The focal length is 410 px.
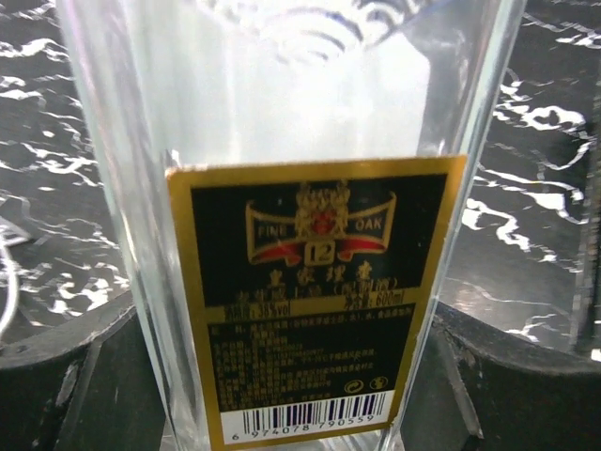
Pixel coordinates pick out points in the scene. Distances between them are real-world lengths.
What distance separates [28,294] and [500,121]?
39.5cm

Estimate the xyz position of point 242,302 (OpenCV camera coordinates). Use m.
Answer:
(-0.012, 0.016, 0.084)

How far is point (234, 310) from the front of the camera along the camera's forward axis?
85 mm

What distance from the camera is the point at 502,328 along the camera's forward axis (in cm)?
26.7

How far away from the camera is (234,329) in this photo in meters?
0.09

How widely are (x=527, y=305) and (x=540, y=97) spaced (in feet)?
0.60

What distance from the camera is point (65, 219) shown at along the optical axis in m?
0.32

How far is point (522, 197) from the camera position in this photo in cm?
30.5

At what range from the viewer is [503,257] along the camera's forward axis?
28.7 centimetres

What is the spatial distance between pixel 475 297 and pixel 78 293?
0.933ft

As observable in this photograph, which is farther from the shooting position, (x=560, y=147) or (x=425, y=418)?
(x=560, y=147)

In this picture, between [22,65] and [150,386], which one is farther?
[22,65]

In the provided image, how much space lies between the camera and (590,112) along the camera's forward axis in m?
0.33

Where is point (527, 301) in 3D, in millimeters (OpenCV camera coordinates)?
(151, 51, 274)

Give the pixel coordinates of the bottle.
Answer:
(309, 140)

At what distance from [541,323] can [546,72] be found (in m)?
0.22

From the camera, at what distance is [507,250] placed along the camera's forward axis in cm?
28.9

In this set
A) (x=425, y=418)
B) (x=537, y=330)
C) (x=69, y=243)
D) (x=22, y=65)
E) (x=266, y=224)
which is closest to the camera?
(x=266, y=224)
